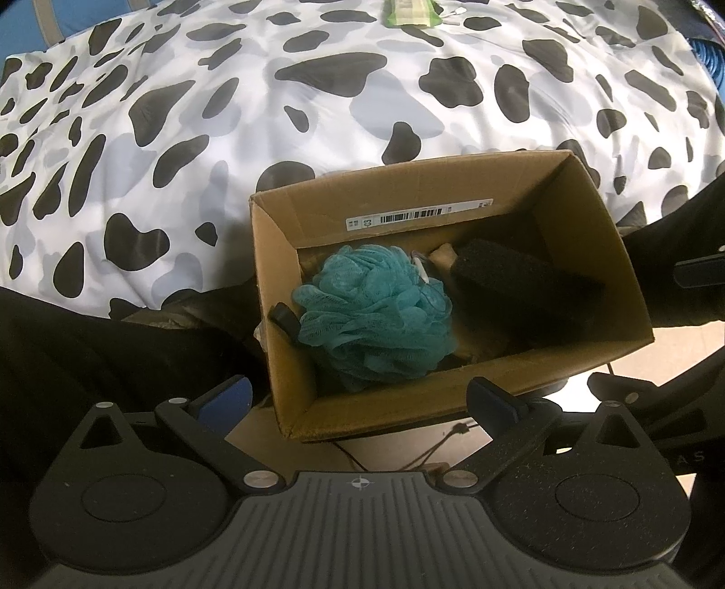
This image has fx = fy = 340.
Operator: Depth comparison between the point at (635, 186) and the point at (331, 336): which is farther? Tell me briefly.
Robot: the point at (635, 186)
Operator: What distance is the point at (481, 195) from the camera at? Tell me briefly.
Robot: Roughly 25.7 cm.
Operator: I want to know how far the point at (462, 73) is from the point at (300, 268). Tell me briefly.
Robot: approx 25.0 cm
